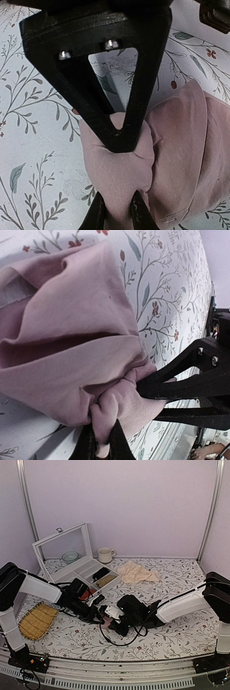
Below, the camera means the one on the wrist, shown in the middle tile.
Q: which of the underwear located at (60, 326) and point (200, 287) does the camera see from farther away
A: point (200, 287)
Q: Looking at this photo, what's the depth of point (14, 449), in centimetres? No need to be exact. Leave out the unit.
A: 6
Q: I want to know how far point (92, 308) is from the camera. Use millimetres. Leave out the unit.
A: 82
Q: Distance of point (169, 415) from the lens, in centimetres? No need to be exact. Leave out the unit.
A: 11
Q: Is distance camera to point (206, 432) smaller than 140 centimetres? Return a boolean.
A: True
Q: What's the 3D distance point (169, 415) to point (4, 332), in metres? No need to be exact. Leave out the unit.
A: 0.11
